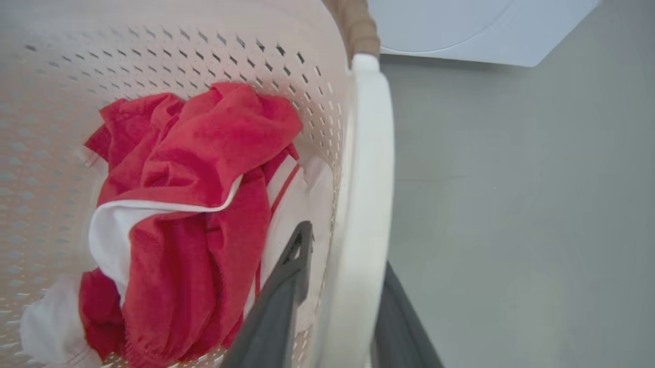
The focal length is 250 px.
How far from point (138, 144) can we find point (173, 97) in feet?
0.14

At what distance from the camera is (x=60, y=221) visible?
0.648 feet

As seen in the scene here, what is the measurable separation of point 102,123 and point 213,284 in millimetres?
182

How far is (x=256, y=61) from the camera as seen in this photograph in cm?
14.3

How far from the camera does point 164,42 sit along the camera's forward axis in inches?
5.71

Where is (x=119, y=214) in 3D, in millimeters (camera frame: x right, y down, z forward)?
(-84, 5, 100)

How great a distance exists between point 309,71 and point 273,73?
26 millimetres

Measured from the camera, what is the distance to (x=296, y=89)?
14.7 cm

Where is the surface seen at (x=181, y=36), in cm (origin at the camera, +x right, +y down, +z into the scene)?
(-8.3, -9.5, 13.9)

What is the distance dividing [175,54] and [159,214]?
11.1 cm

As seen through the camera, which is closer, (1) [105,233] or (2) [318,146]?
(1) [105,233]

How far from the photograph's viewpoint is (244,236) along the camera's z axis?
0.13 metres

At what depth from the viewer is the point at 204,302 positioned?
4.56 inches

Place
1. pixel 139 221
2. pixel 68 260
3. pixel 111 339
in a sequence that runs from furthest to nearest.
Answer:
pixel 68 260 → pixel 111 339 → pixel 139 221

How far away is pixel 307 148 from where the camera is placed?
0.18m

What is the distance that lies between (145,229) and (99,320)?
84mm

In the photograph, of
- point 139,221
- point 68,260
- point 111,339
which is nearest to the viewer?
point 139,221

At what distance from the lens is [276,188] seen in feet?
0.49

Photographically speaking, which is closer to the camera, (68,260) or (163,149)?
(163,149)

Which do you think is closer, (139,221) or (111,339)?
(139,221)

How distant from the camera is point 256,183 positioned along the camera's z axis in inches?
5.32

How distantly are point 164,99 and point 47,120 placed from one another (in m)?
0.09

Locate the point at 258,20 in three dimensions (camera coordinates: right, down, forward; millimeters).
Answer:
(-35, -93, 125)
